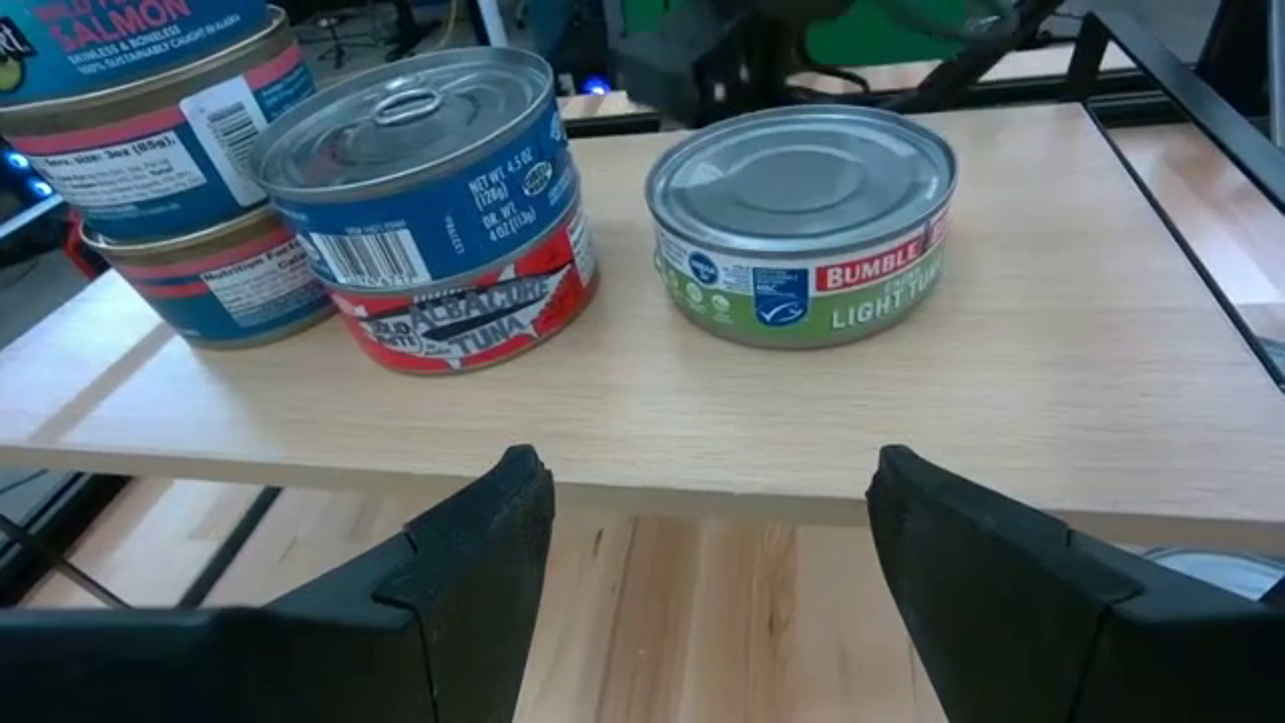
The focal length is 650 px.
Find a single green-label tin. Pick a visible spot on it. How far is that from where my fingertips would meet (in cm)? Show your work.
Where the fingertips would meet: pixel (708, 481), depth ≈ 11.0 cm
Single green-label tin: pixel (806, 221), depth ≈ 16.5 cm
Forward = object depth − fingertip depth = 16.5 − 11.0 = 5.5 cm
Right of the fingertips ≈ 3.0 cm
Down from the fingertips ≈ -5.6 cm
Straight-line distance = √(forward² + right² + down²) = √(5.5² + 3.0² + (-5.6)²) = 8.4 cm
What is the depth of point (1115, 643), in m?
0.06
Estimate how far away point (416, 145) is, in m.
0.17
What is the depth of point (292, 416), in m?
0.19
